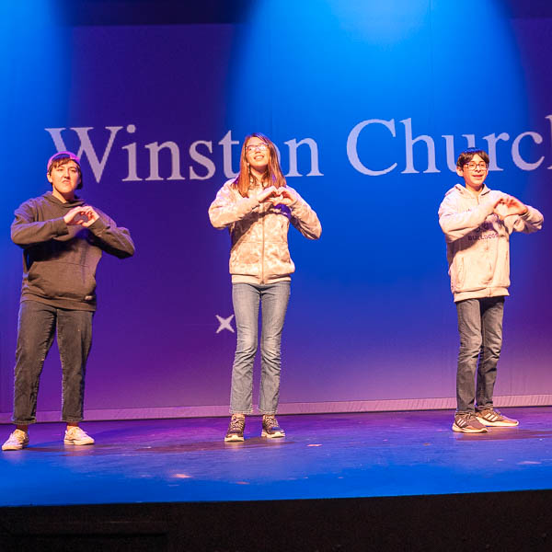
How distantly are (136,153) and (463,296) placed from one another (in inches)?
93.4

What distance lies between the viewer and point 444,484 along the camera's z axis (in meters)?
2.22

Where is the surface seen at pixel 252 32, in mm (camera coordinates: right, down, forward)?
(-154, -1601, 4867)

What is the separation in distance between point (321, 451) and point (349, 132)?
8.10 feet

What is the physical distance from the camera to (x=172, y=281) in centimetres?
481

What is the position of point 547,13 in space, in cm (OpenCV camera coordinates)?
(180, -174, 491)

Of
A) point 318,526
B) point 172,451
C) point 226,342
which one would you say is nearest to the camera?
point 318,526

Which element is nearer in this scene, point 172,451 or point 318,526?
point 318,526

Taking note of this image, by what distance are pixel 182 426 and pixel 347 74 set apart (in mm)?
2486

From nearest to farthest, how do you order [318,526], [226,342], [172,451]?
1. [318,526]
2. [172,451]
3. [226,342]

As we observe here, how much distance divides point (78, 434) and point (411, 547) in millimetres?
1989

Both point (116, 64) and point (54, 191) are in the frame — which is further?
point (116, 64)

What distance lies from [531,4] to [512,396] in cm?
259

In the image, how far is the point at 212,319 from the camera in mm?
4805

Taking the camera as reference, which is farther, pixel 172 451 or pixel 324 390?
pixel 324 390

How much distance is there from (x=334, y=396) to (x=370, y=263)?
2.95 ft

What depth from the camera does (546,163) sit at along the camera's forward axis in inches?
192

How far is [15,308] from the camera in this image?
15.6ft

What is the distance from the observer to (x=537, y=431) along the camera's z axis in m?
3.49

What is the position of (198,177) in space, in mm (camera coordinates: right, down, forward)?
(-508, -646, 4836)

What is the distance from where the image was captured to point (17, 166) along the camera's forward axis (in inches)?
190

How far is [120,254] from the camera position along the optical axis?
3662mm

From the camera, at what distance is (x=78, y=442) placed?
3512 mm
